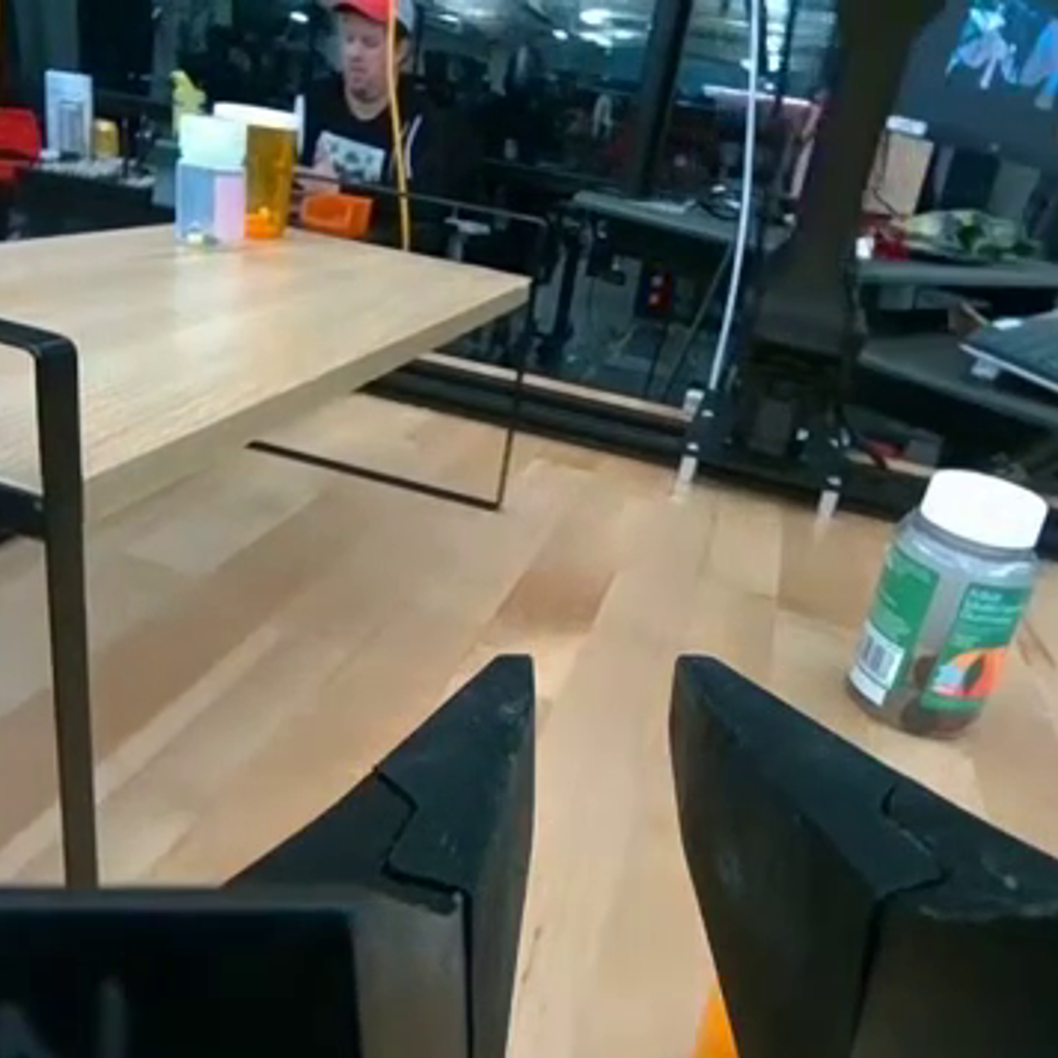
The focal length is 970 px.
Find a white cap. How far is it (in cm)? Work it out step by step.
Pixel: (976, 506)
Opposite edges: (929, 491), (1041, 528)
Size in pixels = √((1041 - 929)² + (528 - 491)²) = 118 px
True size ≈ 5.2 cm
Depth = focal length · true size / size in pixels = 970 · 5.2 / 118 = 42.7 cm
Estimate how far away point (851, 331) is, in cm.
67.8
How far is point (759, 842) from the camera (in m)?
0.076
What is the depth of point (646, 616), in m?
0.546
